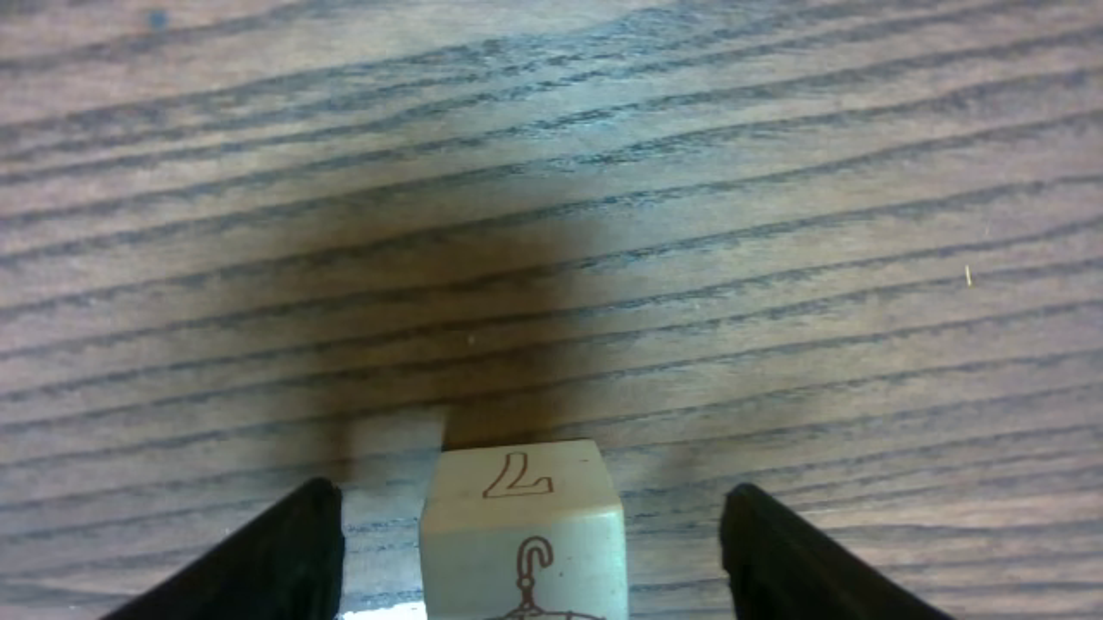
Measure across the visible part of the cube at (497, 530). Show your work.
Real size ≈ 2.9 cm
Opposite edges: (421, 530), (623, 530)
Size in the image = 623 - 421 = 202 px
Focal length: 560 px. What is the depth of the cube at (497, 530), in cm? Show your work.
Distance = focal length * real size / size in the image = 560 * 2.9 / 202 = 8.0 cm
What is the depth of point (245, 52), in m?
0.097
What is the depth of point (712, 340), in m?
0.110
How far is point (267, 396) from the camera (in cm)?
10.5
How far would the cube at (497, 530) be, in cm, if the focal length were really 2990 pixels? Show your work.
Distance = focal length * real size / size in the image = 2990 * 2.9 / 202 = 42.9 cm
